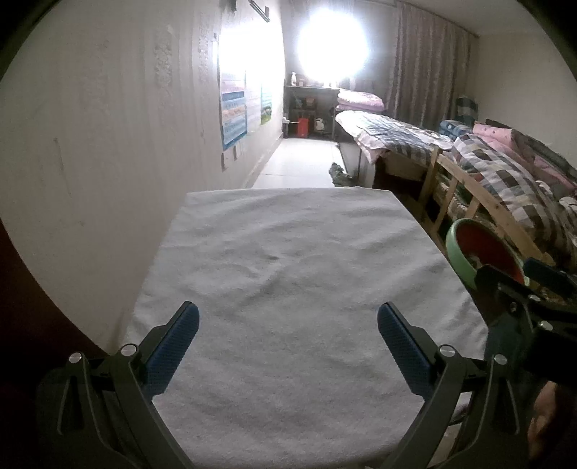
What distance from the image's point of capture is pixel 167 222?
2.016ft

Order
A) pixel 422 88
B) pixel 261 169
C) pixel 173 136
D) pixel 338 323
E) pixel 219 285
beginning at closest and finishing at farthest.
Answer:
pixel 338 323 < pixel 219 285 < pixel 173 136 < pixel 261 169 < pixel 422 88

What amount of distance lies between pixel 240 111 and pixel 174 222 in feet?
3.22

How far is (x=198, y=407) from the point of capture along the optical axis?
170 mm

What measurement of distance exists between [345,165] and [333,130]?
104.0 cm

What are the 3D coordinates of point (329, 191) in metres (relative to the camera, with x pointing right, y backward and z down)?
(0.099, -0.532, -0.129)

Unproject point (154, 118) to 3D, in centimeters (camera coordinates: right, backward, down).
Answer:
(-36.8, -45.2, -34.2)

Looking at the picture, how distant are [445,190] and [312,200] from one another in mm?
660

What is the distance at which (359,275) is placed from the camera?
1.070 ft

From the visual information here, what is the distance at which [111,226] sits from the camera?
1.257 ft

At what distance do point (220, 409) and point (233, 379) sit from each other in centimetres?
3.9

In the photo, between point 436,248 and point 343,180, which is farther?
point 343,180

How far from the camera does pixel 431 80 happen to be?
199.9cm

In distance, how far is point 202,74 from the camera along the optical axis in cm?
60.8

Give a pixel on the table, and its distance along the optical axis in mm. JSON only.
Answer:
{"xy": [288, 270], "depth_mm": 331}

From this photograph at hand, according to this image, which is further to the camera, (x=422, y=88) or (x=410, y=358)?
(x=422, y=88)

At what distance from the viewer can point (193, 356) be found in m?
0.22

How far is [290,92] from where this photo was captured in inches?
95.08
